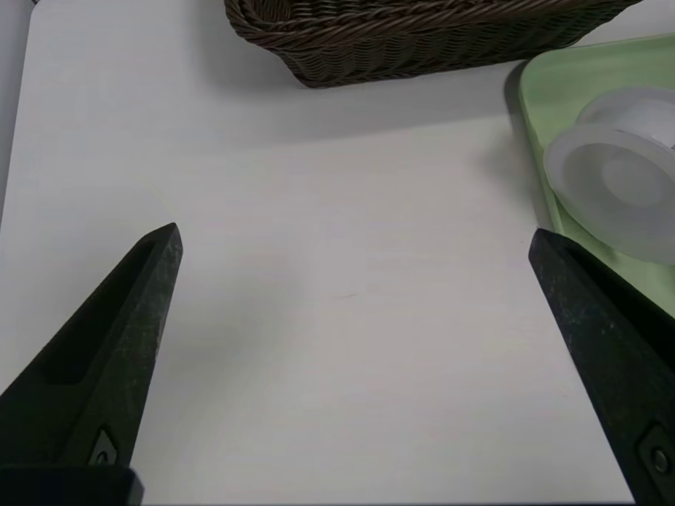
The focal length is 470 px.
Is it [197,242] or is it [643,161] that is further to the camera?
[197,242]

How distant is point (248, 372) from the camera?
32.2 centimetres

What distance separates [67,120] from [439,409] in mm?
388

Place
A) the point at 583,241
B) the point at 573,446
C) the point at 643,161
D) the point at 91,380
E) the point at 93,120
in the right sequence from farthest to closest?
the point at 93,120 > the point at 583,241 > the point at 573,446 > the point at 643,161 > the point at 91,380

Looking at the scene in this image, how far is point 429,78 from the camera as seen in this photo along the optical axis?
38.9 cm

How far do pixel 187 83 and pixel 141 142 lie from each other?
0.218 ft

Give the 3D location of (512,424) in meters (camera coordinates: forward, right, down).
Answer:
(0.300, 0.110, 0.109)

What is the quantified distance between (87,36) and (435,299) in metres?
0.401

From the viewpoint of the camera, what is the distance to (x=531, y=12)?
289 millimetres

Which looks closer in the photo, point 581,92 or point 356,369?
point 356,369

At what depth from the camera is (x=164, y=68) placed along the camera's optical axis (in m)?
0.415

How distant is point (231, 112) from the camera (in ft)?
1.290

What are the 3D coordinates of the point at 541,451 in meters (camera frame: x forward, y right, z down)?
(0.294, 0.126, 0.123)

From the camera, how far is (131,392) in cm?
8.7

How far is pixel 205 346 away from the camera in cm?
33.0

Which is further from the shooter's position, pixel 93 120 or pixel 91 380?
pixel 93 120

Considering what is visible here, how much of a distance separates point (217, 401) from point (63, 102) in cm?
30.3

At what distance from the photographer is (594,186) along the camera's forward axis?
31.0cm

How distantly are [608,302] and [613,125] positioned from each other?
7.94 inches

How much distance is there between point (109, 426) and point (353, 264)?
0.885 ft

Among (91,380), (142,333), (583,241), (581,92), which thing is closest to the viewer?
(91,380)

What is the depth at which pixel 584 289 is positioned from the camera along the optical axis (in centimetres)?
10.0

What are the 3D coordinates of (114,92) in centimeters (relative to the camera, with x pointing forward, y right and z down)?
(41.0, -19.9, -14.3)
